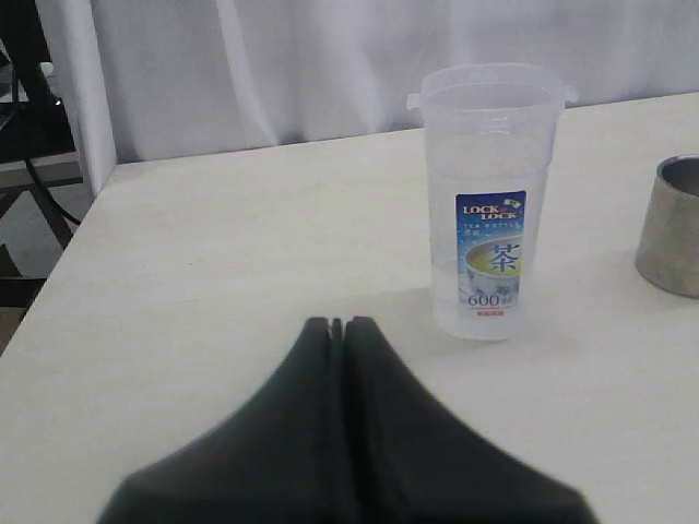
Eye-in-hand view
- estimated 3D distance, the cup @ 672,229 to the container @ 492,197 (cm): 15.6
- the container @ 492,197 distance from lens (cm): 30.0
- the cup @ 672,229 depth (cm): 36.8
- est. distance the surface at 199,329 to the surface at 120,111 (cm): 35.5
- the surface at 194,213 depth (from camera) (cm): 54.9
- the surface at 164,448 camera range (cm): 31.8
